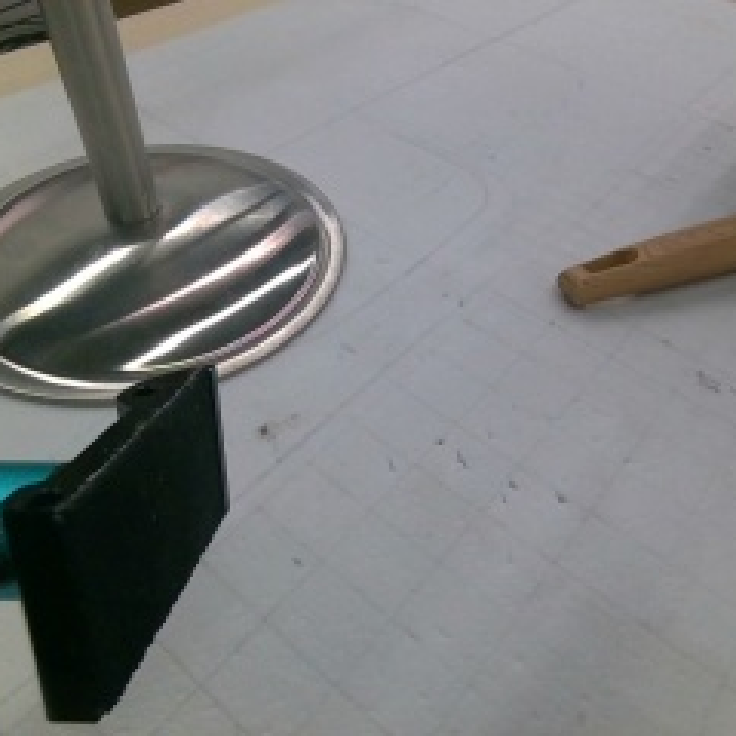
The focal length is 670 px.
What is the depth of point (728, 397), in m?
0.221
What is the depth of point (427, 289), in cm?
24.9
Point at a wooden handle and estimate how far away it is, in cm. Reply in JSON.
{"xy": [731, 243], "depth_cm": 25.3}
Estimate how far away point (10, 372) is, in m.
0.202
